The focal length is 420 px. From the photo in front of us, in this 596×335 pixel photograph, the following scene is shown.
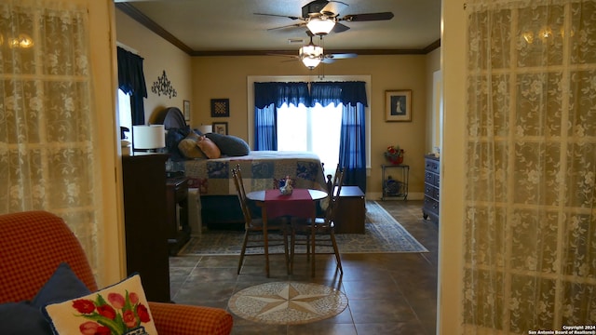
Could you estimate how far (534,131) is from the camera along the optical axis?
2.09 m

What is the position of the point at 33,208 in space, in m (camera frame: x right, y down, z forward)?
(-1.38, 0.22, 2.21)

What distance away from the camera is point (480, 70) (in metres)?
2.13

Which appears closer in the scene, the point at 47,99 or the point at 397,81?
the point at 47,99

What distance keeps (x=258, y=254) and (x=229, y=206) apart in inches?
58.0

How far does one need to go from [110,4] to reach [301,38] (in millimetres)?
4501

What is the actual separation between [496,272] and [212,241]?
3.45 metres

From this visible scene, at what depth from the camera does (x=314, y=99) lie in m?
7.62

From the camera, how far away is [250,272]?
12.8 feet

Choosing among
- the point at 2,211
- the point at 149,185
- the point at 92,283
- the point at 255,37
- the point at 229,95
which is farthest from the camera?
the point at 229,95

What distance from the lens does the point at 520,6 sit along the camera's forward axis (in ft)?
6.78

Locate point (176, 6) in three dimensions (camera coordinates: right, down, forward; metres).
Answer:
(-1.37, -1.81, 4.78)

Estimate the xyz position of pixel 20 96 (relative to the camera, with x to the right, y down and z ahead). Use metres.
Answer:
(-1.40, -0.36, 2.14)

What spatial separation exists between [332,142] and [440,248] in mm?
5575

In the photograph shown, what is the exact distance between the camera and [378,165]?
781cm

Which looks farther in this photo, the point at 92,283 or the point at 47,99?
the point at 47,99

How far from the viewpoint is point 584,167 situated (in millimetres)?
2031

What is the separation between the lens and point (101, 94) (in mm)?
2334

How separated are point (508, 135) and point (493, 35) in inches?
19.8

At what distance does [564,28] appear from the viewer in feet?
6.63

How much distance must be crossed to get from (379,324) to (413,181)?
17.2 feet

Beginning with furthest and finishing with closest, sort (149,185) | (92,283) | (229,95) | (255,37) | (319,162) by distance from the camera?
(229,95)
(255,37)
(319,162)
(149,185)
(92,283)

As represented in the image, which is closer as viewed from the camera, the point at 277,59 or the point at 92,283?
the point at 92,283
